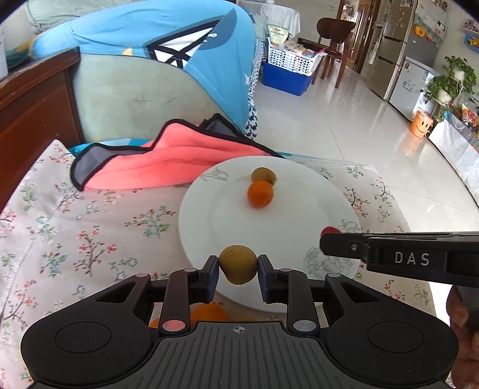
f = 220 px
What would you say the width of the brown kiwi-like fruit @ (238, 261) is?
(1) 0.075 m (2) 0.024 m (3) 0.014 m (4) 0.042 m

2

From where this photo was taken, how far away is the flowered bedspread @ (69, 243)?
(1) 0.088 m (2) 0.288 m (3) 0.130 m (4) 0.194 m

4

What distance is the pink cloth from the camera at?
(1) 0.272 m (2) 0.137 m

1

